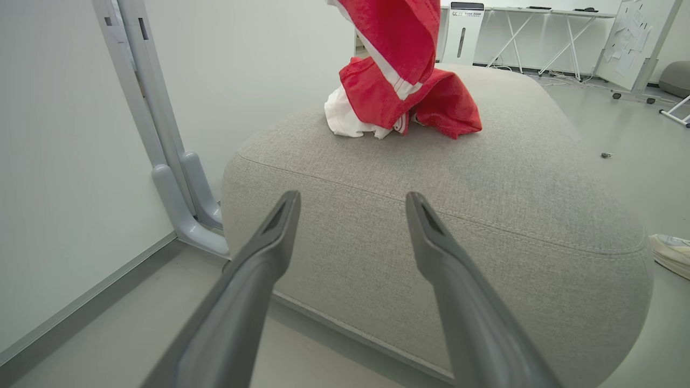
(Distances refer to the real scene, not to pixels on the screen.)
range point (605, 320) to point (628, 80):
120.0in
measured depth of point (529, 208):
10.1in
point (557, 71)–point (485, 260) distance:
148.4in
